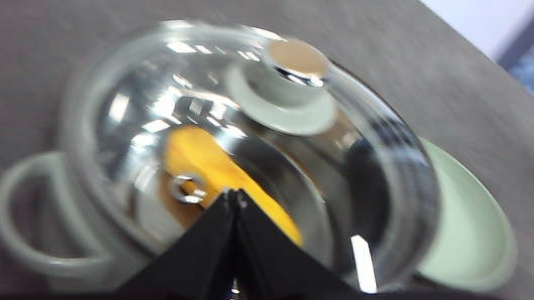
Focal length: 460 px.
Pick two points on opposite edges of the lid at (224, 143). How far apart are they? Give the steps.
Actual span ≈ 24.5 cm
Endpoints: (62, 116), (435, 180)
Apparent span = √((435 - 62)² + (180 - 116)²) = 378 px
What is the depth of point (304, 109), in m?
0.26
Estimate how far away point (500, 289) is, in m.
0.46
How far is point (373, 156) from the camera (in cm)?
34.3
